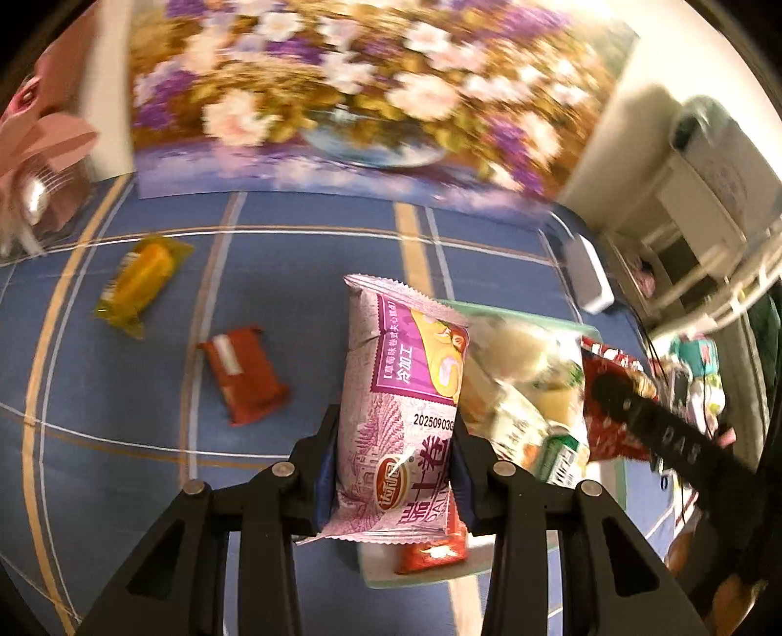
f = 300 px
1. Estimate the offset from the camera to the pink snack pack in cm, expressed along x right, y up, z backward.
(0.5, -0.2, -10.0)
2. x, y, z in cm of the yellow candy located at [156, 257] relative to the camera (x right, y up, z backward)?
(-21.3, 7.2, -20.6)
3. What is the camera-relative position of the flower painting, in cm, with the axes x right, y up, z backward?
(8.4, 26.1, -25.0)
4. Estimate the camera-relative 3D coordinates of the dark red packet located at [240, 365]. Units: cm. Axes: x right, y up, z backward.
(-11.1, -2.2, -20.2)
